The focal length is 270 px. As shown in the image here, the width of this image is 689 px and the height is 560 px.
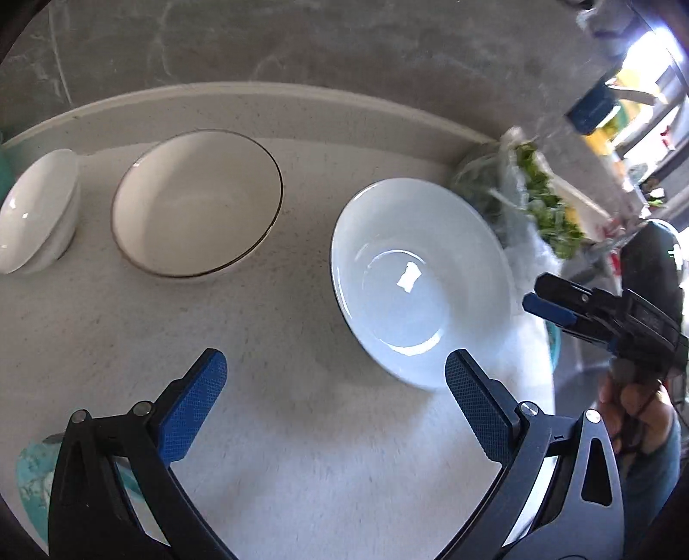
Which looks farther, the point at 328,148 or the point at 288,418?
the point at 328,148

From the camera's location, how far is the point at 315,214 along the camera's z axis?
0.882ft

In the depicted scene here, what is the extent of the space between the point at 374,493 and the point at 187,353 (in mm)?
211

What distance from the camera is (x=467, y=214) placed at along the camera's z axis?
224 millimetres

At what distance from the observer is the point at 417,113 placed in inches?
11.25

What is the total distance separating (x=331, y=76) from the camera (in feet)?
0.769

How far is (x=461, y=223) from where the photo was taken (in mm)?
226

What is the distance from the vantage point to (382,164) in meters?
0.328

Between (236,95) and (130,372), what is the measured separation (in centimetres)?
30.9

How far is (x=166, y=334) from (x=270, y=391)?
0.339 feet

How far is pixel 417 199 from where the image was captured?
217 mm

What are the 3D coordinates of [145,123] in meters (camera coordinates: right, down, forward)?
(-0.250, -0.205, 0.218)

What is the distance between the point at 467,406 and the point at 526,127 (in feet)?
1.443

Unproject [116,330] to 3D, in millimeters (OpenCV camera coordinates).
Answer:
(-203, 41, 171)

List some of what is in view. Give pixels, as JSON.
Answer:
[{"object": "teal plate", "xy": [32, 478]}, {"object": "wide white bowl", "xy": [420, 280]}, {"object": "small white bowl", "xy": [36, 210]}]

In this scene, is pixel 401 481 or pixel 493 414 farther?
pixel 401 481

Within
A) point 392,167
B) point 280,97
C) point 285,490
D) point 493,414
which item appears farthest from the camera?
point 392,167

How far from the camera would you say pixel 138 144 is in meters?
0.241
